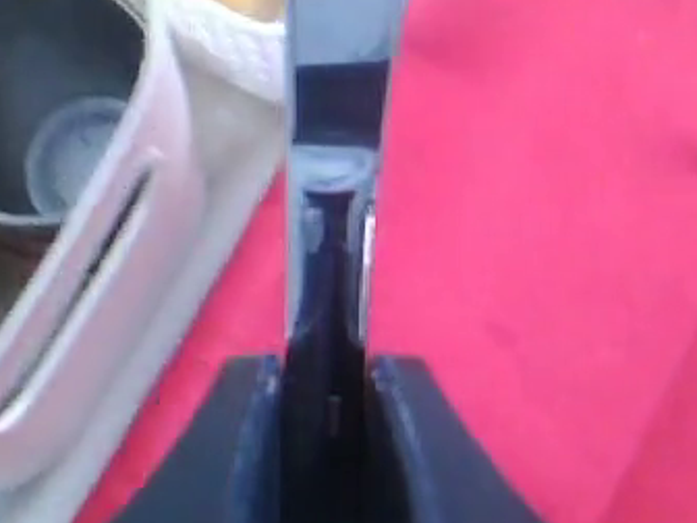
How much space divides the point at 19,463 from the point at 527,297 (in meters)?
0.177

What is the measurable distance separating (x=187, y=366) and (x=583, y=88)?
0.178 meters

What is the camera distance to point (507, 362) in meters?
0.362

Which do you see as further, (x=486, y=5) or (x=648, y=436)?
(x=486, y=5)

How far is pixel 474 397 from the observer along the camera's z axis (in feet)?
1.180

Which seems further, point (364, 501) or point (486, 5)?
point (486, 5)

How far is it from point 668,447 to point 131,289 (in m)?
0.187

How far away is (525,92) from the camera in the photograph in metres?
0.381

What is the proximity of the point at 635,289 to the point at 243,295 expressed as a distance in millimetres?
139

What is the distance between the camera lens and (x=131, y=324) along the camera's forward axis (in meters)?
0.340

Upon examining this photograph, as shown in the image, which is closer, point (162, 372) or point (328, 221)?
point (328, 221)

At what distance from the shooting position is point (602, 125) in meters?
0.378

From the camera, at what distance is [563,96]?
1.247ft

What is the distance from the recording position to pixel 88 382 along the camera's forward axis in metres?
0.323

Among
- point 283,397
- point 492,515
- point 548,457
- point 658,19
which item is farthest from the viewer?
point 658,19

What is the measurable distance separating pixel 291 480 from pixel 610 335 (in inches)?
10.65

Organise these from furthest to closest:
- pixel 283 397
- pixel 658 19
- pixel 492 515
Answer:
pixel 658 19
pixel 283 397
pixel 492 515

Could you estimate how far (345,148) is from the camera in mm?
100

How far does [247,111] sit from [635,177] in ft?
0.476

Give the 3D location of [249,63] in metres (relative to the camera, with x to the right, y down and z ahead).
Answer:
(-0.032, -0.065, 0.331)

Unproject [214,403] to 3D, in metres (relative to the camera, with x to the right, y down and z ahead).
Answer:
(-0.013, 0.014, 0.103)

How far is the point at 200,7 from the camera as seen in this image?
0.295m

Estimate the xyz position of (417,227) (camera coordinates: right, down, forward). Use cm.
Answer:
(2.5, -1.3, 37.2)
